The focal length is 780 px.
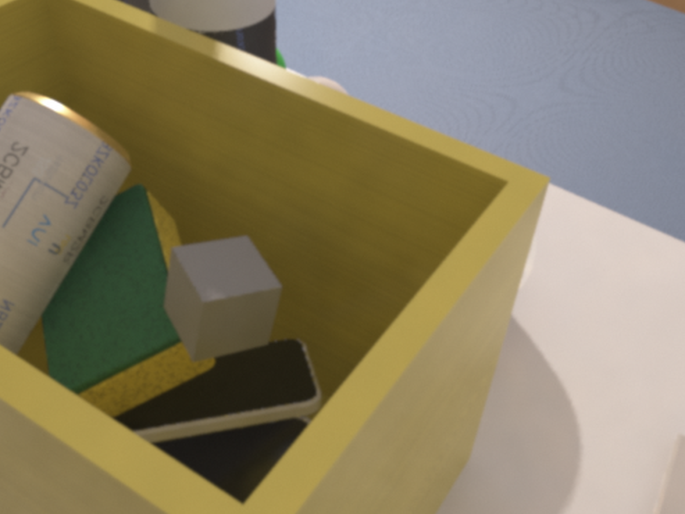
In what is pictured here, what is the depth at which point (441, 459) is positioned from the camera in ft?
1.265

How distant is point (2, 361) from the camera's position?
0.807ft

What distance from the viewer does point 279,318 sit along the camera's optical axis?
0.482 meters

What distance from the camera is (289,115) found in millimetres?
372

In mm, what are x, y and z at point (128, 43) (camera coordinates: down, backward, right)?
(-111, -409, -111)

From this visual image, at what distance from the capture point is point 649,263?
0.608 m

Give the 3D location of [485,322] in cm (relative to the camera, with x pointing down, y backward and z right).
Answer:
(2.8, -33.5, 6.2)

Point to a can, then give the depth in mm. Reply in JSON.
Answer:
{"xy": [21, 216], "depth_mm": 361}

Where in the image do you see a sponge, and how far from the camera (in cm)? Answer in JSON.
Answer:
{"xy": [118, 311], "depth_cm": 37.8}

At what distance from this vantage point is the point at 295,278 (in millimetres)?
448

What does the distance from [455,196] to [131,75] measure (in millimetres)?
195

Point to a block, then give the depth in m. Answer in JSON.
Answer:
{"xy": [221, 297], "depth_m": 0.331}

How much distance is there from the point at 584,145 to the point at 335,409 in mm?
1979

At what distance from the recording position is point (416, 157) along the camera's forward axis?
0.342 m

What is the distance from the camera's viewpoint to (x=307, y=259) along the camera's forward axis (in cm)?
43.0

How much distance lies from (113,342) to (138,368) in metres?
0.017

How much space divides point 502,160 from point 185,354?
0.564 ft
